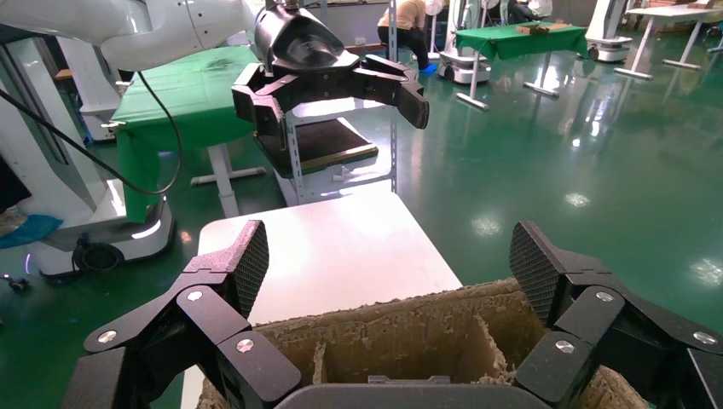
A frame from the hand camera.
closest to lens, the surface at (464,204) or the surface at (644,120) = The surface at (464,204)
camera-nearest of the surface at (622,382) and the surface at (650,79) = The surface at (622,382)
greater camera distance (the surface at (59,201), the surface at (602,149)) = The surface at (602,149)
